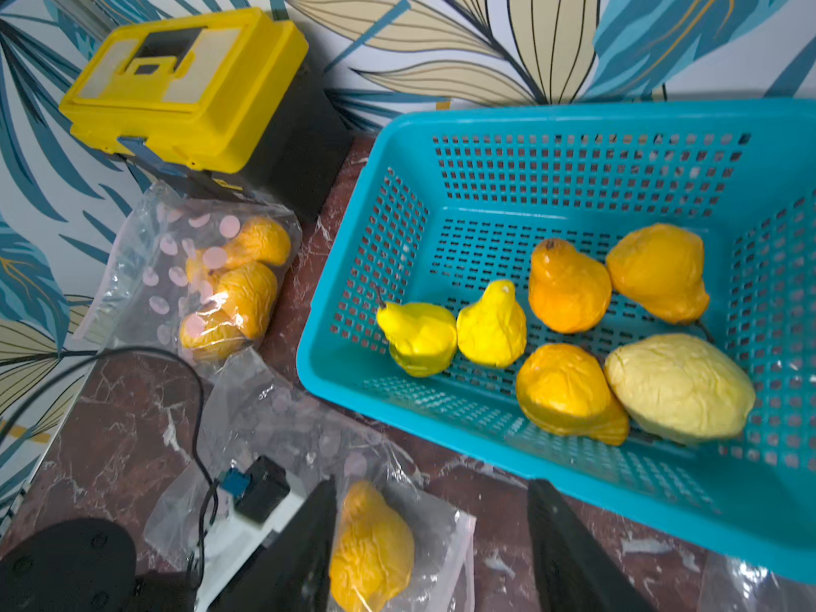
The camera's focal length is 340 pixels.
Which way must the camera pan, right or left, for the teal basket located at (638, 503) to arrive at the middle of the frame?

right

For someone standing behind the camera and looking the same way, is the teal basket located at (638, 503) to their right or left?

right

